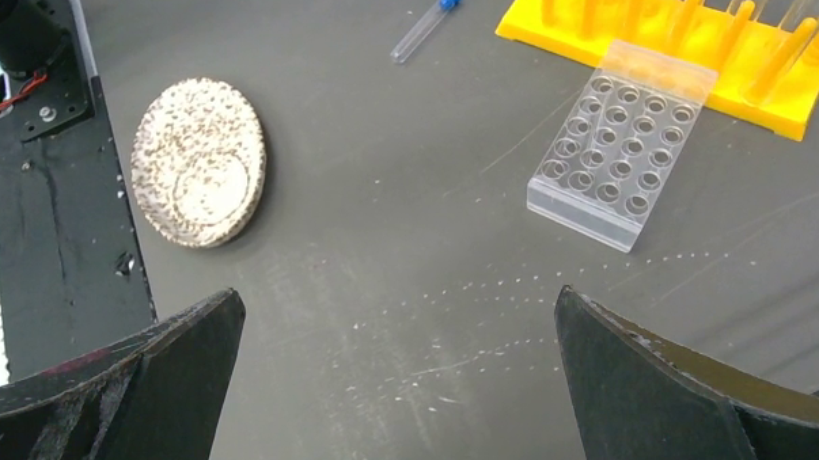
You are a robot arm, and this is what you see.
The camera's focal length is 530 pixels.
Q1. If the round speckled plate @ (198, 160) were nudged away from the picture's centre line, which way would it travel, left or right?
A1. left

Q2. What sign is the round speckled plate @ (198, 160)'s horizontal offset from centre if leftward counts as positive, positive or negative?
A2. positive

